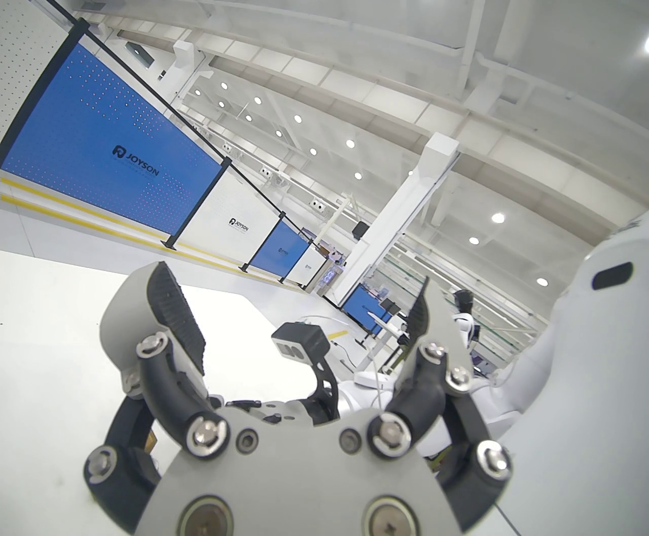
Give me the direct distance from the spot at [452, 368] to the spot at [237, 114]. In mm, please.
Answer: 9319 mm
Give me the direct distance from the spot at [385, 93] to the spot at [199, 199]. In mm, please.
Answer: 5125 mm
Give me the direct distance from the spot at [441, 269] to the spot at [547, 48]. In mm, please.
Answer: 4986 mm
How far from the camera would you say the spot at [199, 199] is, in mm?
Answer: 2640 mm
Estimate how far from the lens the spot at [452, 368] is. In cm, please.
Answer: 9.7 cm
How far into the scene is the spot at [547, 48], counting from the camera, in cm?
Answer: 297.1 cm
